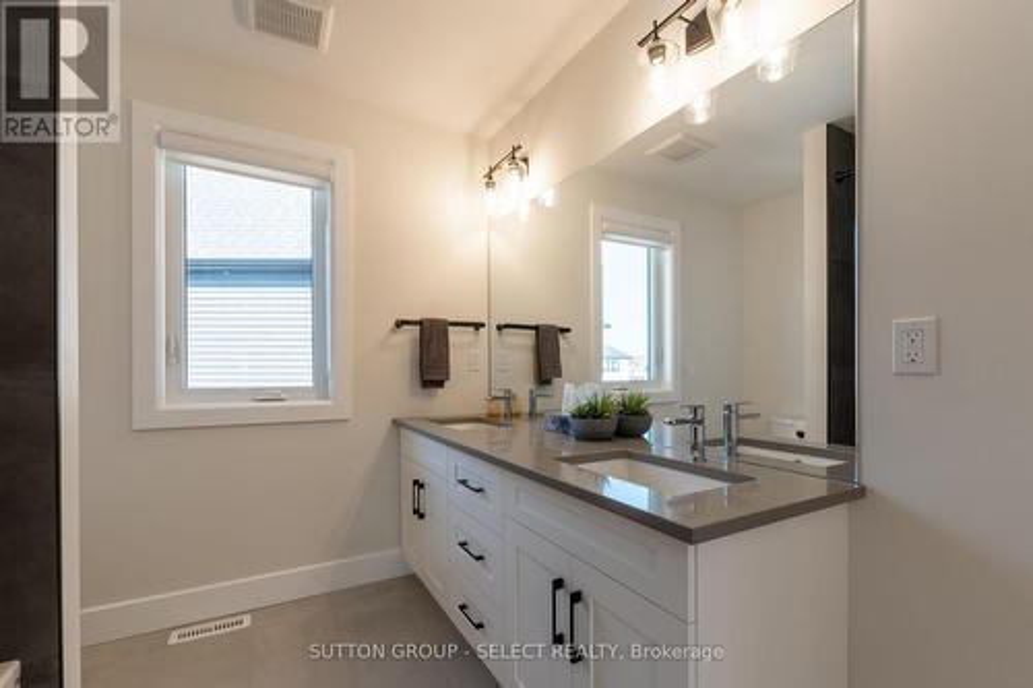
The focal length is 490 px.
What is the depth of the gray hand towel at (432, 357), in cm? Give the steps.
Edge pixels: (434, 318), (434, 388)
True size ≈ 37.2 cm
Size in pixels = 388 - 318 = 70 px
Distance = focal length · true size / size in pixels = 490 · 37.2 / 70 = 260.4 cm
